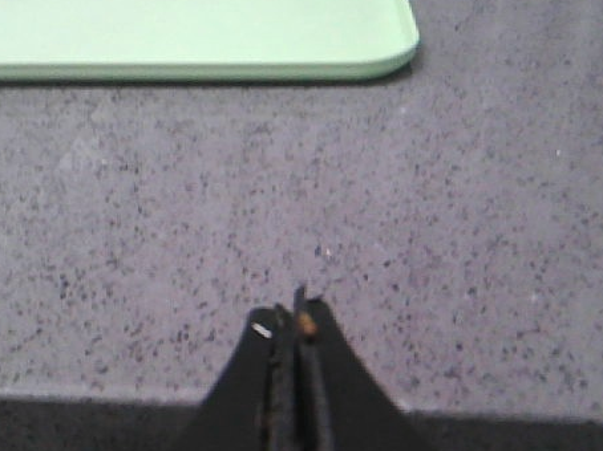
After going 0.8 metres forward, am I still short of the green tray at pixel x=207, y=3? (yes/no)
No

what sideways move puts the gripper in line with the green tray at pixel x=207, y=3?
Probably 5.2 centimetres to the left.

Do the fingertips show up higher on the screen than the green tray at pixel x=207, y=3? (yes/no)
No.

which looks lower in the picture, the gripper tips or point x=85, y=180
In the picture, the gripper tips appear lower than point x=85, y=180.

